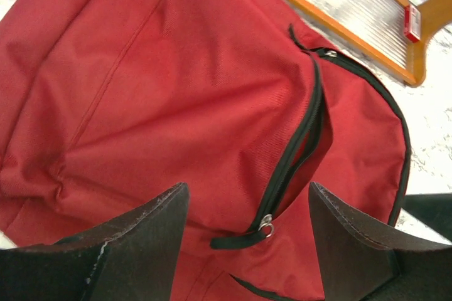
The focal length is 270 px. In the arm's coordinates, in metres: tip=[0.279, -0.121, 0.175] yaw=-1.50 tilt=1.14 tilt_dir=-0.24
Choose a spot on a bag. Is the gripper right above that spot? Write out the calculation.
Bag: pixel (157, 93)
Where the gripper would land: (202, 192)
Error right in the picture ≈ -0.030 m
Error up in the picture ≈ 0.082 m
Picture right, in the arm's axes = (cos(yaw), sin(yaw)) = (cos(-1.50), sin(-1.50)) = (0.071, -0.997)
Picture up, in the arm's axes = (-sin(yaw), cos(yaw)) = (0.997, 0.071)
Move = error right × picture right + error up × picture up = -0.030 × (0.071, -0.997) + 0.082 × (0.997, 0.071) = (0.080, 0.036) m
New position = tip + move = (0.279, -0.121) + (0.080, 0.036) = (0.359, -0.085) m
Distance to move = √(0.080² + 0.036²) = 0.088 m
Lined up (within 0.02 m)? 0.088 ≥ 0.02, so no
